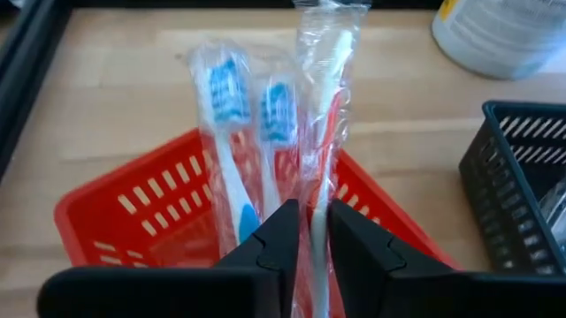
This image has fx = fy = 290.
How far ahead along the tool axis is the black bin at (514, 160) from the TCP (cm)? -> 4.0 centimetres
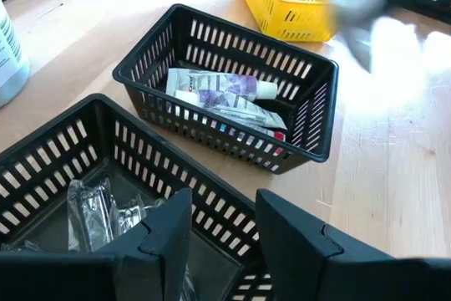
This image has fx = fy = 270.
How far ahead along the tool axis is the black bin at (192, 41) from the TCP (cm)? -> 18.3 centimetres
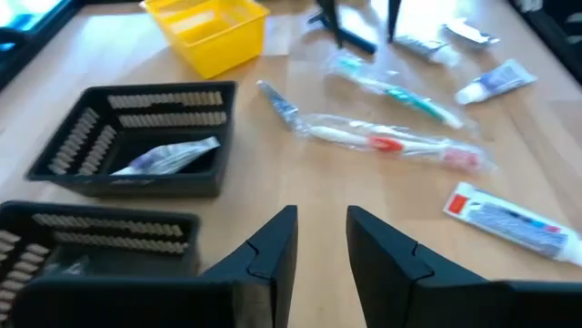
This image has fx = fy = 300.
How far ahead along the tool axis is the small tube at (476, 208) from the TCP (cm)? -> 11.6 centimetres
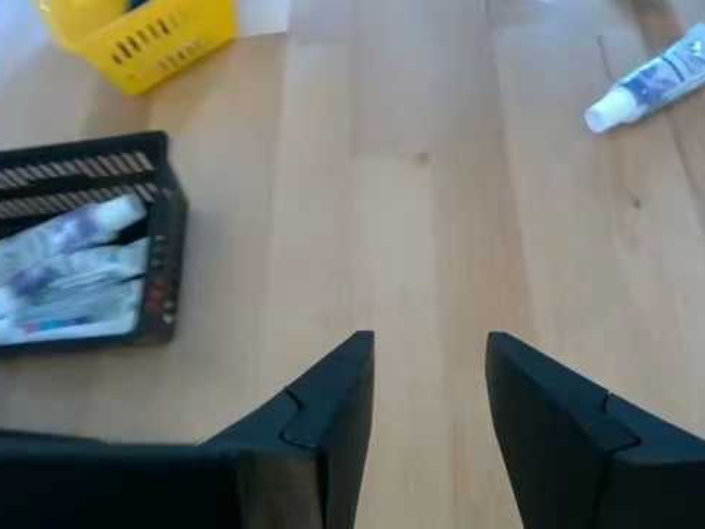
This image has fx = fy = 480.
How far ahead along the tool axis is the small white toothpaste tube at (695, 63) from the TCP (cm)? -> 20.1 centimetres
